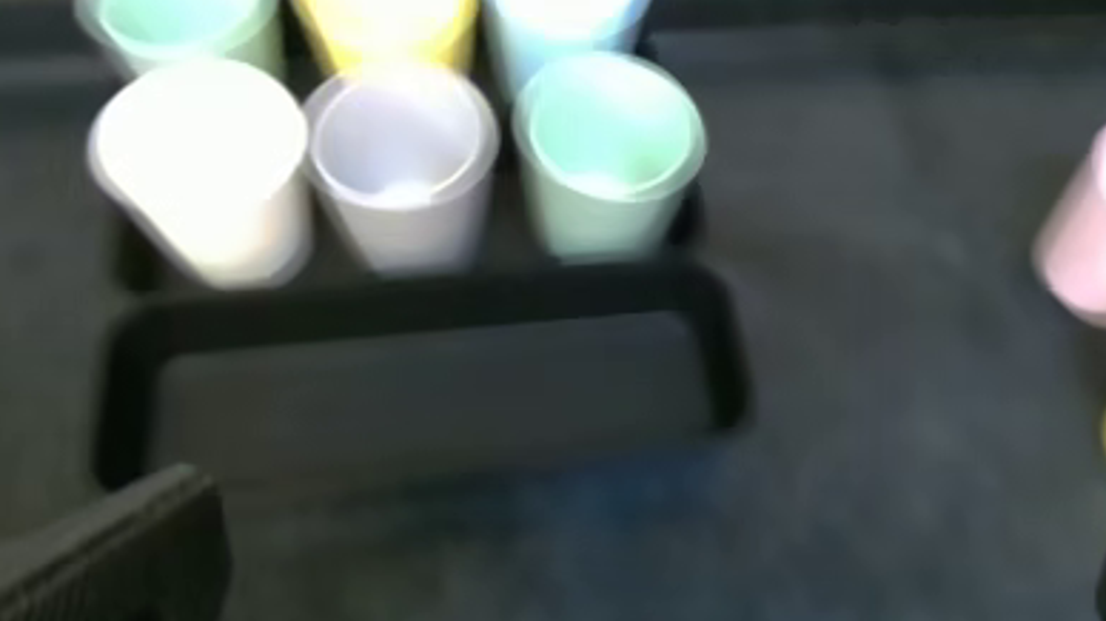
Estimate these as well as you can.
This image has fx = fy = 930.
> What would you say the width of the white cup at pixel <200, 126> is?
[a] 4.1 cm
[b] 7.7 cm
[b] 7.7 cm
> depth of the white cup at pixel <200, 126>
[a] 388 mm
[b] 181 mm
[a] 388 mm
